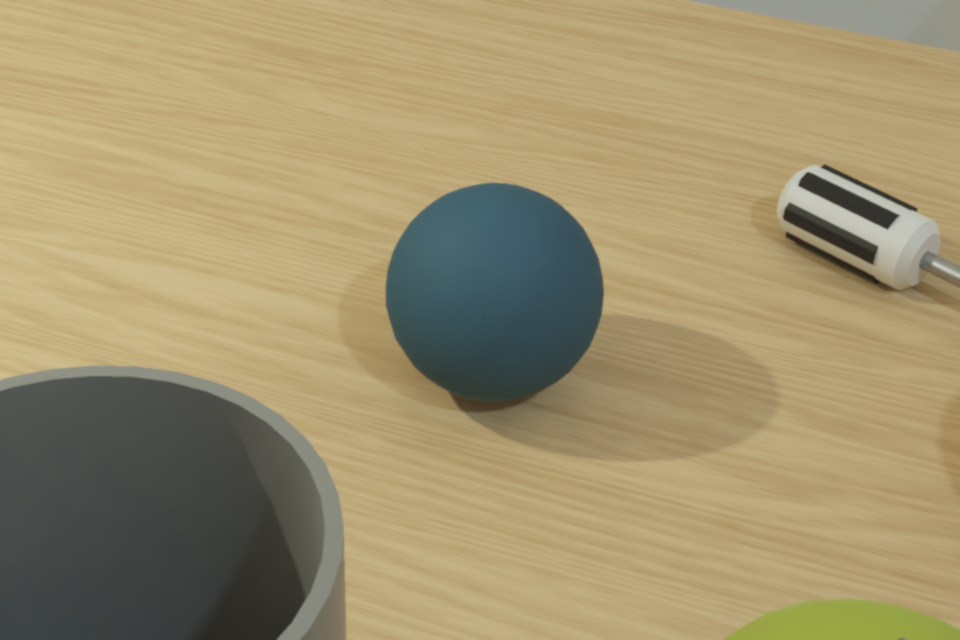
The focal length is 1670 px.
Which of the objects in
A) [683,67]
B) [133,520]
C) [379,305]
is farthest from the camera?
[683,67]

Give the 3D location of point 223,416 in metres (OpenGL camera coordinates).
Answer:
(-0.046, -0.017, -0.299)

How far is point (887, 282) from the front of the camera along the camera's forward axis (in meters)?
0.495

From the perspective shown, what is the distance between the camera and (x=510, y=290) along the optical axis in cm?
41.7

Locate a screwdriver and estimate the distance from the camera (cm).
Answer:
[862, 228], 49.4 cm

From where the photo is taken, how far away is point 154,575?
33.1 cm

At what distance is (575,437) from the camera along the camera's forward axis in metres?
0.445

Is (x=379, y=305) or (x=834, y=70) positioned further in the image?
(x=834, y=70)

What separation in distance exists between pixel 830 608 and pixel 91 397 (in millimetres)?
140

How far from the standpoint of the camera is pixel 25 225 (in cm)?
51.4

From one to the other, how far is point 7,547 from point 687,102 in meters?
0.337

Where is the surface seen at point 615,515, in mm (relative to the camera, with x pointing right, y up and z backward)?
(34, -49, -422)

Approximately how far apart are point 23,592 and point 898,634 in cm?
16.5

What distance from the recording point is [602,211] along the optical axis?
531mm

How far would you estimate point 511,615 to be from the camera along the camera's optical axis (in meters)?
0.394

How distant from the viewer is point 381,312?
19.11 inches

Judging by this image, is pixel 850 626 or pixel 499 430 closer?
pixel 850 626

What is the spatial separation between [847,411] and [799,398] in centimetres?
1.3
